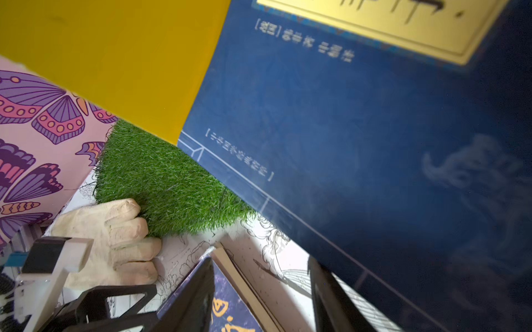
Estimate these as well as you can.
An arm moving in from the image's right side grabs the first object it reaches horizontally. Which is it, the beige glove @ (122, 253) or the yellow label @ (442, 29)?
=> the yellow label
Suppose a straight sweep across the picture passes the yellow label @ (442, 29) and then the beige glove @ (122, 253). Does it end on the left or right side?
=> left
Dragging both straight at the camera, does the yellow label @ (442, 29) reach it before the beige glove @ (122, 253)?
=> yes
